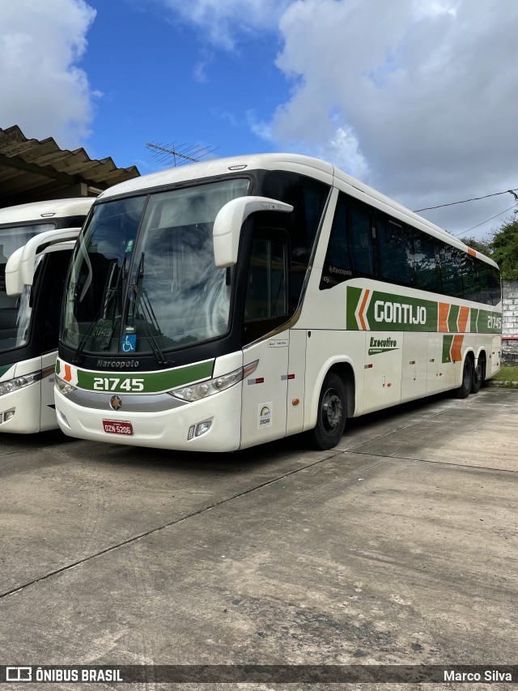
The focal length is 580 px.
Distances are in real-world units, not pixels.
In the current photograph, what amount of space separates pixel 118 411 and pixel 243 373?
4.29 feet

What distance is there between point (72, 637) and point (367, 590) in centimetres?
165

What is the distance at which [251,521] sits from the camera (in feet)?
14.9

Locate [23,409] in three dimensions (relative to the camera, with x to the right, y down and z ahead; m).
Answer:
(-2.82, 0.77, 6.97)

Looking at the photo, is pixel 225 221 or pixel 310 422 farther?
pixel 310 422

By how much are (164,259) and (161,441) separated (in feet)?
5.80

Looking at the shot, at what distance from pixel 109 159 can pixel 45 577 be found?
29.4ft

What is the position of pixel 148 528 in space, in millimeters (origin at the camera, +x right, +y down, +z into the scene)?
(-834, 1381, 4391)

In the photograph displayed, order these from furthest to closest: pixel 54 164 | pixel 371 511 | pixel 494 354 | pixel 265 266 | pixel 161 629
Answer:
pixel 494 354
pixel 54 164
pixel 265 266
pixel 371 511
pixel 161 629

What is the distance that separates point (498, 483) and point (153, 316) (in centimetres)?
378

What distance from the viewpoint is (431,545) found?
13.5 feet

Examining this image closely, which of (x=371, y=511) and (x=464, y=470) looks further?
(x=464, y=470)

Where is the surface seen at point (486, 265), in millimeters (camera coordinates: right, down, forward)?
(5835, -2060, 14945)

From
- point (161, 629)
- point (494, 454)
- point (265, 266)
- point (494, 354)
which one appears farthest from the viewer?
point (494, 354)

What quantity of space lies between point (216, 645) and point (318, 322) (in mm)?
4349

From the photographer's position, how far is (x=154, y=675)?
2.58 meters

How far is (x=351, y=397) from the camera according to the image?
303 inches

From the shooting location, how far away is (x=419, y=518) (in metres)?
4.69

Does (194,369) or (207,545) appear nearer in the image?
(207,545)

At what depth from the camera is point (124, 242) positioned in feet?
19.9

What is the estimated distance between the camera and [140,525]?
4.46 metres

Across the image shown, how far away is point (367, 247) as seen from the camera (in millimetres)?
8000

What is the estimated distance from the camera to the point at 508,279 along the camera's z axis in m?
21.5
